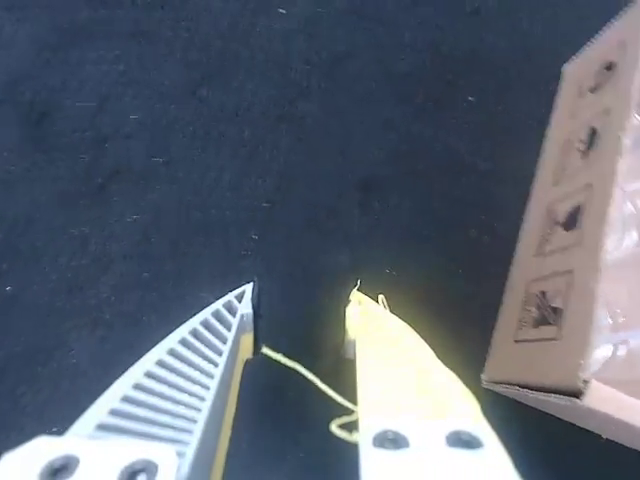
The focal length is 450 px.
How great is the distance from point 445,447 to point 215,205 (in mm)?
115

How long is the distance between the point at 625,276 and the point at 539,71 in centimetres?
9.5

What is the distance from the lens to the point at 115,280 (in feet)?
0.501

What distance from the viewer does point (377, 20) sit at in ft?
0.649

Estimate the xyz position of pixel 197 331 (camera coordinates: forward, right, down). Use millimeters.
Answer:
(108, -26, 23)

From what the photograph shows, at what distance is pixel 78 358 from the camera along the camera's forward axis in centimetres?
14.5

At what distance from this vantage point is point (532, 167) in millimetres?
190

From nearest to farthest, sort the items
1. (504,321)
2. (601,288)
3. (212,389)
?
(212,389), (601,288), (504,321)

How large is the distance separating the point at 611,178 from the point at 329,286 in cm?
9.6

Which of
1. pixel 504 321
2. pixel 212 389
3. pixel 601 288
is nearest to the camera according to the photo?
pixel 212 389

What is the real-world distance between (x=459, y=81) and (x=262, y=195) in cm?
10.0

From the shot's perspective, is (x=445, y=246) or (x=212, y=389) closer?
(x=212, y=389)

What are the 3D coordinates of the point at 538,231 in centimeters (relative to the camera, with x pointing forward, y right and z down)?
(16.9, 8.5, -0.1)

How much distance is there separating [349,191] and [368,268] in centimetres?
3.1

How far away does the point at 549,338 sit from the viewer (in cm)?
13.6

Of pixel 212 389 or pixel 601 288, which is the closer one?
pixel 212 389

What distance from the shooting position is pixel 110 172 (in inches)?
6.40

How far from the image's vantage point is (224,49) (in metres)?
0.183

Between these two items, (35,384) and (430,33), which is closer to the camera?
(35,384)

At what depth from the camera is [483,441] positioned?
7.7 centimetres

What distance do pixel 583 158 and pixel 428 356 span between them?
106 mm

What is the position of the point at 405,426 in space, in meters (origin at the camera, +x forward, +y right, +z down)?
(0.080, 0.017, 0.034)

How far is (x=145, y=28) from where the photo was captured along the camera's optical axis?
0.591 feet
